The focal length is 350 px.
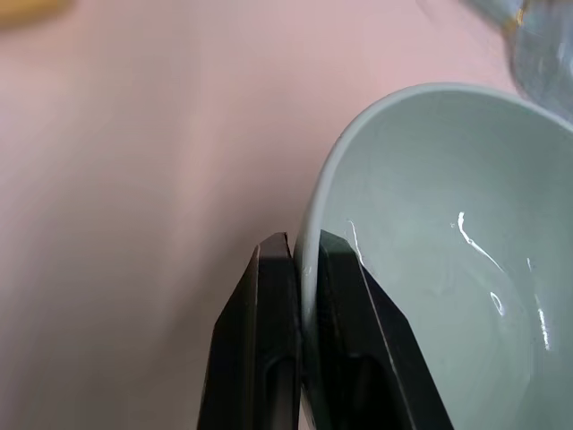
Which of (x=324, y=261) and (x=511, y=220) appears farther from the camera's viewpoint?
(x=511, y=220)

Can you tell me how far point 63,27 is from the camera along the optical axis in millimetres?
156

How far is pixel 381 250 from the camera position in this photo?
13.5cm

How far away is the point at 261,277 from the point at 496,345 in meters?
0.13

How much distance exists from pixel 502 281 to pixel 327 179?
0.12 metres

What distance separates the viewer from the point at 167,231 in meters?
0.14

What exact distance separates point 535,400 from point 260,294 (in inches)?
5.73

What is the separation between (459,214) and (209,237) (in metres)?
0.10

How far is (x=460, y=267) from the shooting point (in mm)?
148

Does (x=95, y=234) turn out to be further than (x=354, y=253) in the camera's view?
Yes

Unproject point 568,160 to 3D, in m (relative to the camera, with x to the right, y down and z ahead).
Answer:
(0.104, -0.020, 0.127)

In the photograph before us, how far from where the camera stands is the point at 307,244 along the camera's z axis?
0.07 metres

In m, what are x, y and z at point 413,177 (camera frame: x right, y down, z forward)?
(0.049, -0.014, 0.133)

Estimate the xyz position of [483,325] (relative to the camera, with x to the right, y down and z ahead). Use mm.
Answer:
(84, 46, 146)

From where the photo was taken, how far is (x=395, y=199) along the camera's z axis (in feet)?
0.44

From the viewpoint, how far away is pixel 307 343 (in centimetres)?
6.7

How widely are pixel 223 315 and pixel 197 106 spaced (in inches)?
5.20

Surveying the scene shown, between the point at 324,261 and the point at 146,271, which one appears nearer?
the point at 324,261

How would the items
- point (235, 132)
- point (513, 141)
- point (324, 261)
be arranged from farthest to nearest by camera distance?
point (235, 132) → point (513, 141) → point (324, 261)

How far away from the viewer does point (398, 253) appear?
0.14 m

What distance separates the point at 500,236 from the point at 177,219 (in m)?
0.14

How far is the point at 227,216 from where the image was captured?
154mm

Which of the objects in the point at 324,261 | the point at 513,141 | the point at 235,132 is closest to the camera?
the point at 324,261
